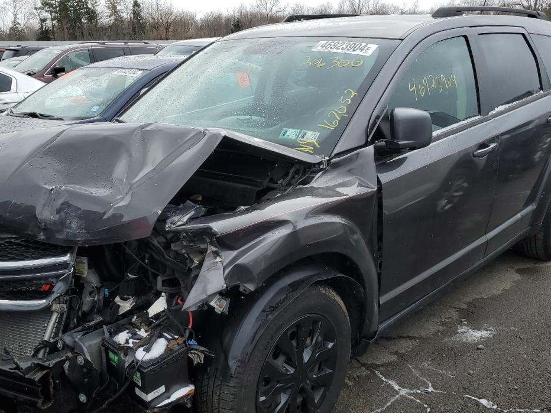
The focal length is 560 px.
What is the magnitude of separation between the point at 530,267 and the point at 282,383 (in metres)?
3.34

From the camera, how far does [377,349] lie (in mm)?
3503

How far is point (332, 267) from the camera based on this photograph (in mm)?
2587

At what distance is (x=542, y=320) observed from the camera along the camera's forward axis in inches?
157

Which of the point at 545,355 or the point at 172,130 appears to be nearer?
the point at 172,130

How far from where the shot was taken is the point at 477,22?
3.69 m

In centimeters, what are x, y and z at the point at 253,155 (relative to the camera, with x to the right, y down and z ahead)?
(-10, -23, 253)

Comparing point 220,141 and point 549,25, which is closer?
point 220,141

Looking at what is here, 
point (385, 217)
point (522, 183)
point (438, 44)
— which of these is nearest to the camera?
point (385, 217)

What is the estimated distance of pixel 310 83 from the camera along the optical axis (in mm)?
3019

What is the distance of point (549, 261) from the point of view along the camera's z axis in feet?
16.4

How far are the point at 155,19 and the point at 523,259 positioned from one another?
45153 millimetres

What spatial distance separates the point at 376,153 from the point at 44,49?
11894 mm

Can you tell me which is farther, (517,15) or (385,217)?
(517,15)

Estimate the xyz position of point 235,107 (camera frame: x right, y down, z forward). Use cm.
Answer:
(-22, -55, 316)

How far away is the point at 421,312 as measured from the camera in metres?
4.02

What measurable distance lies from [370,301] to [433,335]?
45.9 inches

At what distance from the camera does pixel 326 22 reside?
3649 millimetres

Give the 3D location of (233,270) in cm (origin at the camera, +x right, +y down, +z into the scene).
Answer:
(-15, 23, 203)

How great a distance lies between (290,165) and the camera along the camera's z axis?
2.55 meters

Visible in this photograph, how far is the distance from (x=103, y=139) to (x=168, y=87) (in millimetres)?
1403

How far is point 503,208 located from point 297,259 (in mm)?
2091

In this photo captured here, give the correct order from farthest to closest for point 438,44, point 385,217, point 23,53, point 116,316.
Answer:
point 23,53, point 438,44, point 385,217, point 116,316
